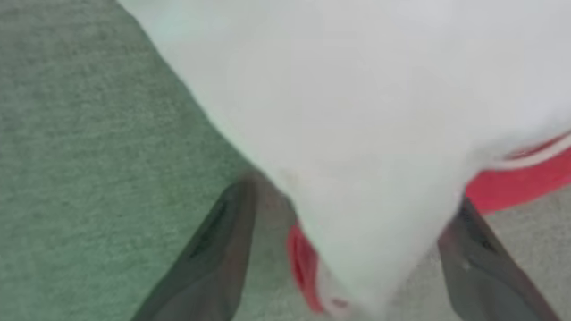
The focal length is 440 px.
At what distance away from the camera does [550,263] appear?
0.487ft

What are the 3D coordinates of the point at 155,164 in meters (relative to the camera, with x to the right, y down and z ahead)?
(-0.030, 0.001, 0.109)

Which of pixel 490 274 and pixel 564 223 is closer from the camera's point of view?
pixel 490 274

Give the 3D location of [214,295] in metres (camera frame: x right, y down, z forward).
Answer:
(-0.012, 0.023, 0.081)

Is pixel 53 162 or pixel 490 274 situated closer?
pixel 490 274

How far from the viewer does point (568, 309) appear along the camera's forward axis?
0.159 m

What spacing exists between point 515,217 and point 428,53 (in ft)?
0.254

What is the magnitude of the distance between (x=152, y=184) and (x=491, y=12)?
0.295 feet

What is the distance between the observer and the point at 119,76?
102 millimetres

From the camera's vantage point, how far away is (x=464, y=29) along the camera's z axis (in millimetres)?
94

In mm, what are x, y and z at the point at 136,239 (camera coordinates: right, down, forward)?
(-36, 19, 114)

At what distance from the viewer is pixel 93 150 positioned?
0.107 metres

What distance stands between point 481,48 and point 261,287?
0.276 feet

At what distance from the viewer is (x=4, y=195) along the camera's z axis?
0.353ft

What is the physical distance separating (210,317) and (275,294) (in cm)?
4.9

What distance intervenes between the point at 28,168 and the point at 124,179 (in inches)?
0.80

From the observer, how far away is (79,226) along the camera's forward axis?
11.2 cm

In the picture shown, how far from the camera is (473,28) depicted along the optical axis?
94 millimetres

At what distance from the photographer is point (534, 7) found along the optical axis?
9.5 centimetres
